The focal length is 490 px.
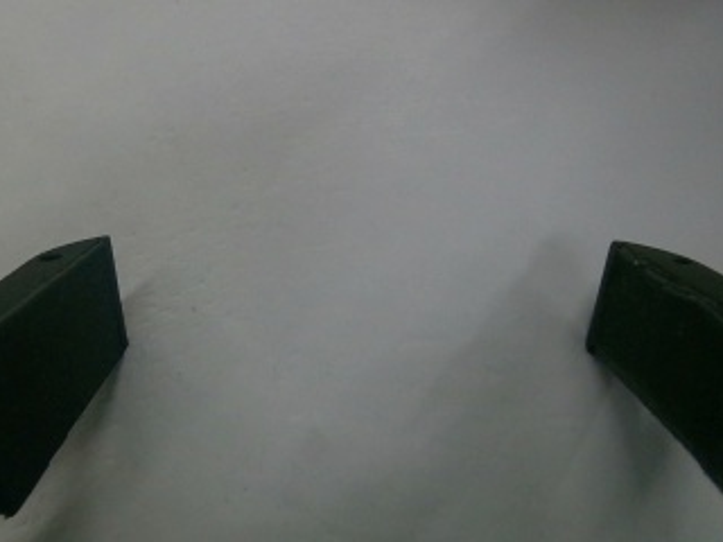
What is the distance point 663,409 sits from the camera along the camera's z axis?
0.247ft

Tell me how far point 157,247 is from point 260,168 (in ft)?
0.097

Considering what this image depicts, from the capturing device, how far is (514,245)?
11.0 centimetres

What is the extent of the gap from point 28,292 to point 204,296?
38 mm

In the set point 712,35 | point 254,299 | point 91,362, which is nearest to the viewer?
point 91,362

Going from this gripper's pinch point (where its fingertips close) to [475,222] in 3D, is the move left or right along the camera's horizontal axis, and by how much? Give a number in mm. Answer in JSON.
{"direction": "right", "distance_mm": 24}

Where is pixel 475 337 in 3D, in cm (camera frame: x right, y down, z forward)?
(2.3, 1.3, 10.1)

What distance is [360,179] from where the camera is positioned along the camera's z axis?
0.114 meters

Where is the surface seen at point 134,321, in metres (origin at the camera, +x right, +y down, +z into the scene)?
(-0.046, 0.010, 0.096)

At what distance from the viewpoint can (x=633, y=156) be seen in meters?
0.124

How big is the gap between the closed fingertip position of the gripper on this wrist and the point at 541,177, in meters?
0.048

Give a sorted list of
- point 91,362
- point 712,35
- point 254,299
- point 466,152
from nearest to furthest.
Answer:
point 91,362
point 254,299
point 466,152
point 712,35

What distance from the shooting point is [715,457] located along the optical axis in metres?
0.067

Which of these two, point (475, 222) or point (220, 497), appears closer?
point (220, 497)

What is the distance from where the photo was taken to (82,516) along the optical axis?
81 millimetres

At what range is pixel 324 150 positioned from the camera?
11.6 centimetres

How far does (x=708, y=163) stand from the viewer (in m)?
0.125

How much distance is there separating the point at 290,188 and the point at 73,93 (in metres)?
0.061

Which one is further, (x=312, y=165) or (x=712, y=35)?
(x=712, y=35)

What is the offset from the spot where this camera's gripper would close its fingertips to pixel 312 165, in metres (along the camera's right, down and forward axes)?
(-0.013, -0.027, 0.002)

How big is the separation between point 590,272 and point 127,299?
0.098m

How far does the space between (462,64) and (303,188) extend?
0.057m

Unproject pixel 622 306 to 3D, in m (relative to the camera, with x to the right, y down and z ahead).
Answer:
(0.042, 0.006, 0.082)

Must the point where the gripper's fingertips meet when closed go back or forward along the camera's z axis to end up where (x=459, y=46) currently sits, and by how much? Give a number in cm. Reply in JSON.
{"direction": "forward", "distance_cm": 2.2}

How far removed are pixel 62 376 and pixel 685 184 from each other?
13.7 centimetres

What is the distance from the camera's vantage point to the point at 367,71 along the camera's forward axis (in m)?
0.128

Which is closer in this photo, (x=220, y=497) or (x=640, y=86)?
(x=220, y=497)
